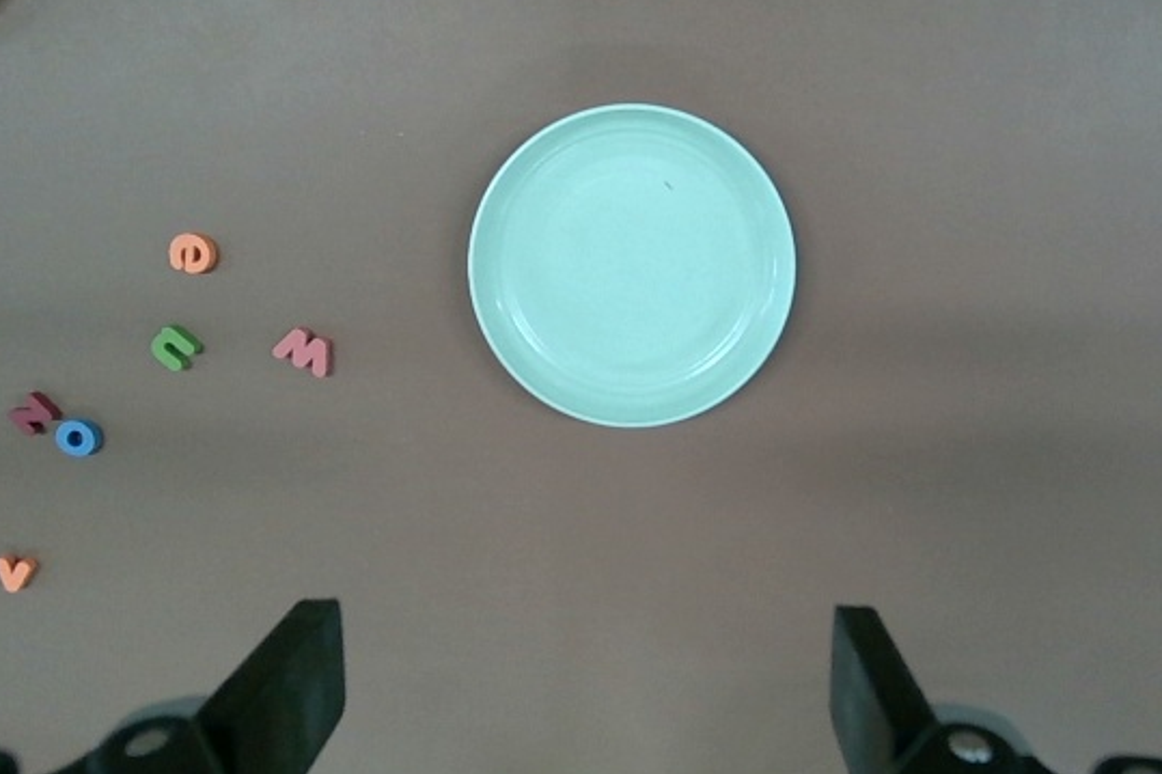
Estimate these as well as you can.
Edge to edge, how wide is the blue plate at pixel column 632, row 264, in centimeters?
19.8cm

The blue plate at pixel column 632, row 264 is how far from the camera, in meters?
0.526m

